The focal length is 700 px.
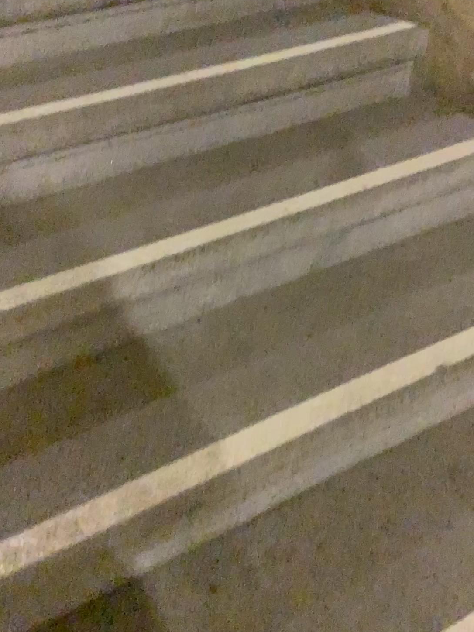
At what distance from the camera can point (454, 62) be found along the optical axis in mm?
1424

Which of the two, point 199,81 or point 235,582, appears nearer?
point 235,582

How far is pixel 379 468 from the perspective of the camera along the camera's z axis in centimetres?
114

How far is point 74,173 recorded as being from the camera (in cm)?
133

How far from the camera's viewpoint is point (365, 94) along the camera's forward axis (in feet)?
4.88

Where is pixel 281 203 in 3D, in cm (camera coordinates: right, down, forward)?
(8, -20, 122)

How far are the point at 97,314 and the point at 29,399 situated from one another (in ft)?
0.56

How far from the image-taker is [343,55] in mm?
1433

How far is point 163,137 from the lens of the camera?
136 centimetres

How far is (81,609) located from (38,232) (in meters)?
0.61

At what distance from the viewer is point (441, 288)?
49.2 inches

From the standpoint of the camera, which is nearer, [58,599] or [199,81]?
[58,599]

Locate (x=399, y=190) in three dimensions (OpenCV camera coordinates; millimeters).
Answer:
(297, -231, 1257)

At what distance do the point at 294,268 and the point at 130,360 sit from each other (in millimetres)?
348

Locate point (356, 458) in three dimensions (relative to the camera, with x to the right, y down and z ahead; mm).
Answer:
(183, 218, 1068)

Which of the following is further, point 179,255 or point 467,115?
point 467,115

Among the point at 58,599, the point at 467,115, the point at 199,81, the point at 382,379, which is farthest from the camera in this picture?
the point at 467,115

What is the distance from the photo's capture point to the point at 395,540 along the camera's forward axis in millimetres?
1027

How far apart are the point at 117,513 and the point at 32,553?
0.11m

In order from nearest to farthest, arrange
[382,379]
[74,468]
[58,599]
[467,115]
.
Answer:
[58,599]
[74,468]
[382,379]
[467,115]

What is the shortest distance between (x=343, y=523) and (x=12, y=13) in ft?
3.93

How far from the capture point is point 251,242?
3.81 feet

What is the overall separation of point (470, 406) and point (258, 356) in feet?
1.31
